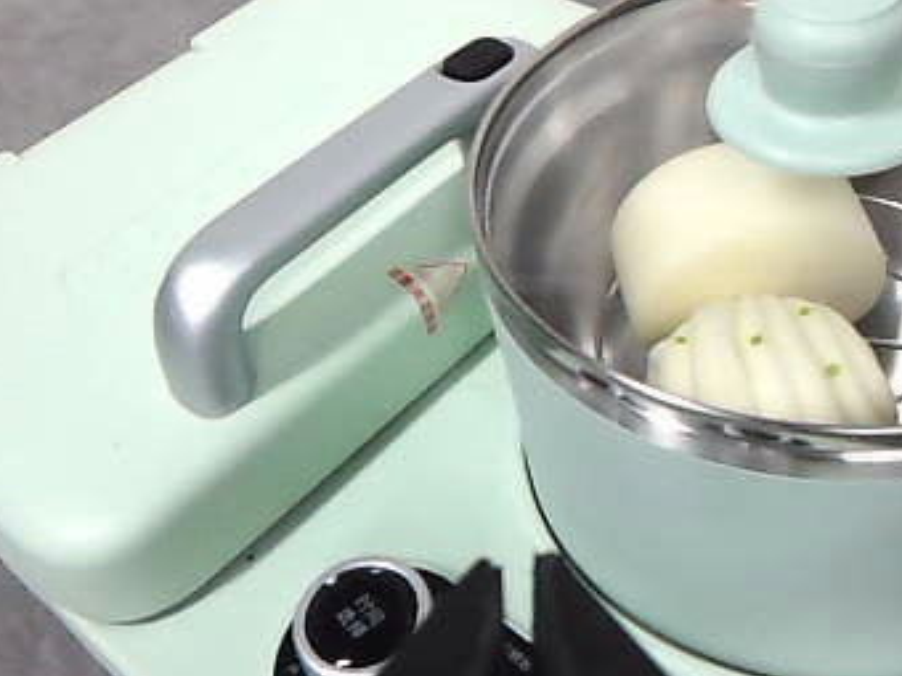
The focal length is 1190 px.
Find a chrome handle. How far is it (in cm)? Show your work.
Location: (309, 224)
Edges: (168, 382), (425, 69)
Span in pixels = √((425 − 168)² + (382 − 69)²) = 405 px
Physical span ≈ 11.1 cm
Distance = focal length × physical span ÷ span in pixels = 1190 × 11.1 ÷ 405 = 32.6 cm
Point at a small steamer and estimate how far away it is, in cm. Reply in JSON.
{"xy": [850, 478], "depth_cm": 21.5}
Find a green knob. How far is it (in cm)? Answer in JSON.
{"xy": [834, 51], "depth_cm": 22.8}
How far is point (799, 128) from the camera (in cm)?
24.1
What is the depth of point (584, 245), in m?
0.303
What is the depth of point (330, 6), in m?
0.443
